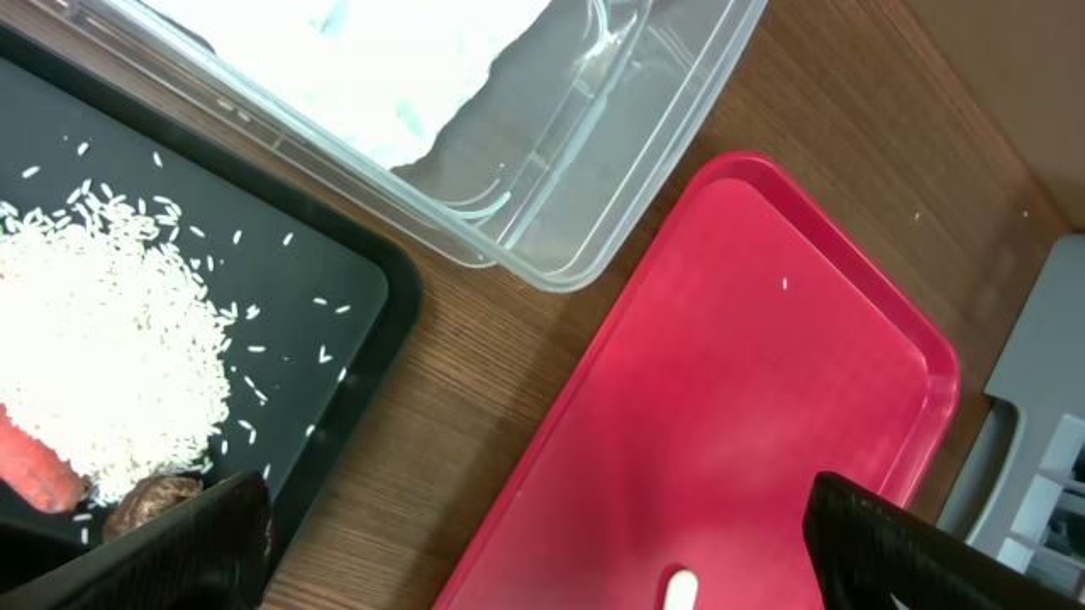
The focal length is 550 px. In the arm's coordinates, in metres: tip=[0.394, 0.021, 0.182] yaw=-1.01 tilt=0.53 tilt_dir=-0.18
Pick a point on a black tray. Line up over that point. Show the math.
Black tray: pixel (65, 109)
Going straight down, the gripper lands at: (402, 348)
Error right in the picture ~ -0.129 m
Error up in the picture ~ 0.101 m
Picture right, in the arm's axes = (cos(yaw), sin(yaw)) = (cos(-1.01), sin(-1.01)) = (0.532, -0.847)
Picture up, in the arm's axes = (-sin(yaw), cos(yaw)) = (0.847, 0.532)
Move = error right * picture right + error up * picture up = -0.129 * (0.532, -0.847) + 0.101 * (0.847, 0.532) = (0.017, 0.163) m
New position = tip + move = (0.394, 0.021) + (0.017, 0.163) = (0.411, 0.184) m
Distance to move = sqrt(0.017**2 + 0.163**2) = 0.164 m
Lined up already (within 0.02 m)? 0.164 >= 0.02, so no
